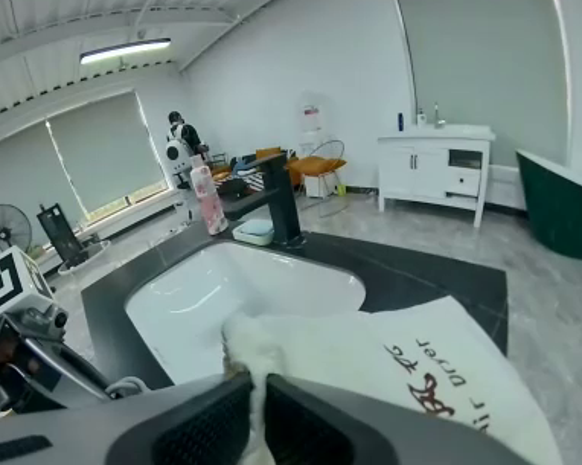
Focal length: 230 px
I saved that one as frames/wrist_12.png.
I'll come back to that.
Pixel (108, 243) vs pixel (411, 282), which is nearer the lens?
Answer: Going with pixel (411, 282).
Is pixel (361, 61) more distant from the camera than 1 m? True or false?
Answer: True.
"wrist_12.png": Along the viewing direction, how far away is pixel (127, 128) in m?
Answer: About 3.69 m.
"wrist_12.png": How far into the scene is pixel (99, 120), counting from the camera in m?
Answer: Somewhere near 3.27 m.
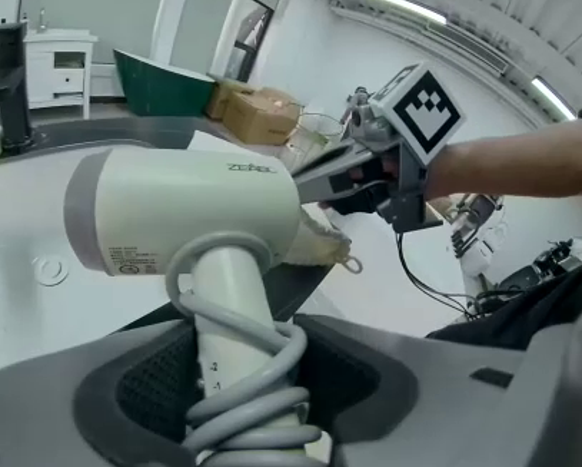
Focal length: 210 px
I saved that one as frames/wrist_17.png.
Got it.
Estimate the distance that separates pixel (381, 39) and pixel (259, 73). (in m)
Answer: Just about 2.37 m.
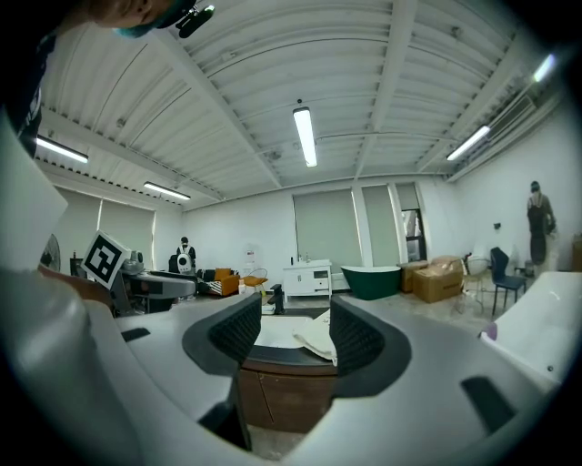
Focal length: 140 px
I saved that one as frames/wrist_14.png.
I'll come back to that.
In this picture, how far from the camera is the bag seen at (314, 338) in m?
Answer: Estimated at 0.43 m.
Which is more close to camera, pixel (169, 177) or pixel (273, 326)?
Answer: That would be pixel (273, 326).
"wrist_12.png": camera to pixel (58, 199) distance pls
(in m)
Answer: Approximately 2.90 m.
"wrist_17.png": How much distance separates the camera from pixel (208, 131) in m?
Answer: Looks like 0.44 m.
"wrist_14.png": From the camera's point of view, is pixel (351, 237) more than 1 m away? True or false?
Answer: True.
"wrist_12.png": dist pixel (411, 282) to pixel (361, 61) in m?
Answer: Roughly 2.81 m in a straight line.
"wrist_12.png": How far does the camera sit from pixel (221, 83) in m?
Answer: That's 3.62 m.
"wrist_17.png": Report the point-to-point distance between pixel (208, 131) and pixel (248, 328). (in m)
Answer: It comes to 0.49 m.
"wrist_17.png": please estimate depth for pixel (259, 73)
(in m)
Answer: Around 3.07 m.
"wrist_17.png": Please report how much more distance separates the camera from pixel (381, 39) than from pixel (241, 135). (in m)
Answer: I'd say 0.68 m.
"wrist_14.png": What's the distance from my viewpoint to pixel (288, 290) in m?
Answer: Roughly 2.71 m.
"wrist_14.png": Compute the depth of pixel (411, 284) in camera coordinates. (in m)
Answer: Approximately 2.07 m.
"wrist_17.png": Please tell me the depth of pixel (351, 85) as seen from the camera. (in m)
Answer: Close to 3.67 m.
